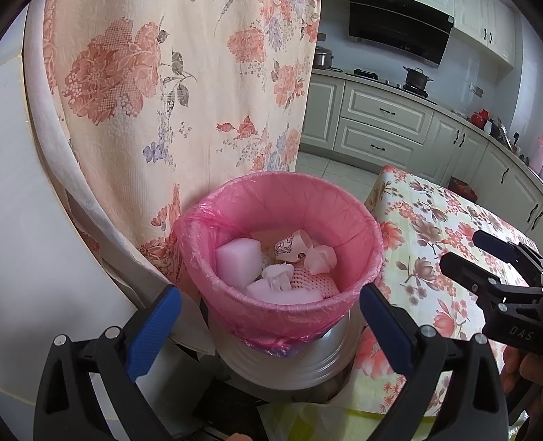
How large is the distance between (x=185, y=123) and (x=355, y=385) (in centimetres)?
38.7

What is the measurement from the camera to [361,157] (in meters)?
1.714

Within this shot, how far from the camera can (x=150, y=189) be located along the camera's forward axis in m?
0.188

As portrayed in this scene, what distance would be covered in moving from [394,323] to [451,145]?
1.949m

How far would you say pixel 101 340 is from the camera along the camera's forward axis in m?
0.054

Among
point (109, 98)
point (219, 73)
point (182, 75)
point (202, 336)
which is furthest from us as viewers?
point (202, 336)

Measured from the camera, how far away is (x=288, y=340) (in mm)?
226

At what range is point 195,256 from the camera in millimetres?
216

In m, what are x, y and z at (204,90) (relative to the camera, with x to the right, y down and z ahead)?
(-0.092, -0.179, 0.254)

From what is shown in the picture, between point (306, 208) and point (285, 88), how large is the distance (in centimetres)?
31.9

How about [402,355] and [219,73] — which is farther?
[219,73]

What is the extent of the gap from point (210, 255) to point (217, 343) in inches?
6.41

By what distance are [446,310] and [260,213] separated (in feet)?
1.203

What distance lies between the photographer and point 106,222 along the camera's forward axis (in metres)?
0.144

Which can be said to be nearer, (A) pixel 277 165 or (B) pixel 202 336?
(B) pixel 202 336

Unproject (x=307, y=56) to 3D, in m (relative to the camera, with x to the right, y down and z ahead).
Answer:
(0.106, -0.480, 0.504)

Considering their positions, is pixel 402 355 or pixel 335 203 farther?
pixel 335 203

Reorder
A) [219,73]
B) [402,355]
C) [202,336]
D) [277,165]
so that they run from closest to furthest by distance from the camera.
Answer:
[402,355] → [219,73] → [202,336] → [277,165]

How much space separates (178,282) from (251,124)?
0.963ft

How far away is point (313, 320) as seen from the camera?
191mm

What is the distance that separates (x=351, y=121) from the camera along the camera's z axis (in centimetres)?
155.9

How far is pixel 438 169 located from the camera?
1.426 m

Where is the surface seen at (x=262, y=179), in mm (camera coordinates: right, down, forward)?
(-14, -66, 347)
